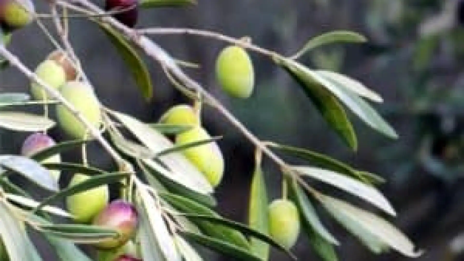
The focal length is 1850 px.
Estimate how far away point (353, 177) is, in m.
0.807
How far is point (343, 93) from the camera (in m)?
0.798
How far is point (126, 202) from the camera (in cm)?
66.6
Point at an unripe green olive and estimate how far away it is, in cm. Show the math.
Position in the image: (203, 154)
Edges: (187, 131), (220, 181)
Size in pixels = sqrt((220 - 187)^2 + (181 - 131)^2) = 60 px
Physical size ≈ 2.4 cm
Depth = focal length * physical size / size in pixels = 1850 * 2.4 / 60 = 74.0 cm
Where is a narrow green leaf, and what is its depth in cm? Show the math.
Position in the image: (242, 230)
Edges: (183, 214), (295, 257)
Size in pixels = sqrt((295 - 183)^2 + (257 - 214)^2) = 120 px
Physical size ≈ 4.5 cm
Depth = focal length * physical size / size in pixels = 1850 * 4.5 / 120 = 69.4 cm
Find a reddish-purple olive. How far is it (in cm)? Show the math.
Position in the image: (118, 222)
Edges: (108, 248), (125, 201)
Size in pixels = sqrt((125 - 108)^2 + (248 - 201)^2) = 50 px
Physical size ≈ 1.8 cm
Depth = focal length * physical size / size in pixels = 1850 * 1.8 / 50 = 66.6 cm
